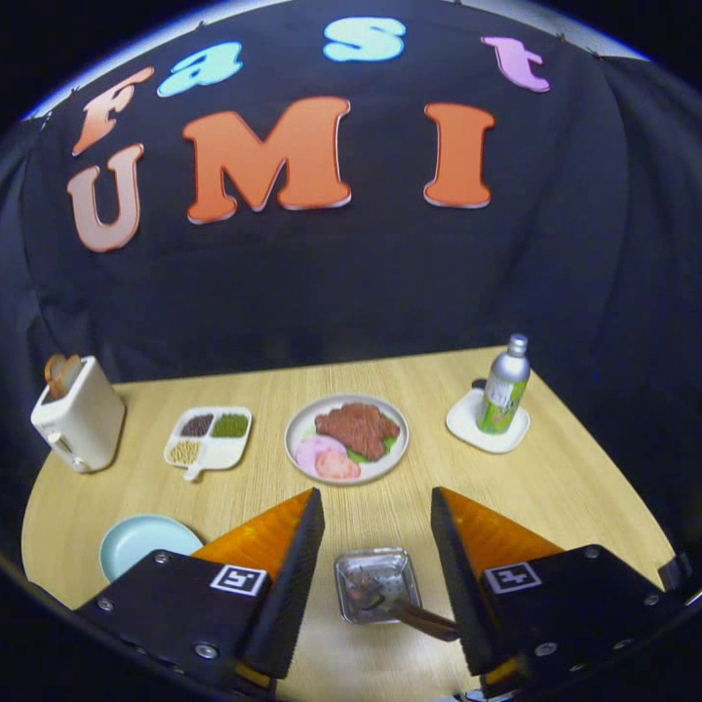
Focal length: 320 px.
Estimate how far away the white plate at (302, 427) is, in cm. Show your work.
Physical span: about 21.2 cm
Edges: (284, 439), (408, 439)
Span in pixels = 408 - 284 = 124 px
Distance from the camera = focal length * physical span / span in pixels = 320 * 21.2 / 124 = 54.7 cm
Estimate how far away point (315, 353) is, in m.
0.805
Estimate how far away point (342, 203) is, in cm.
57.1
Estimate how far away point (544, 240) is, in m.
0.633
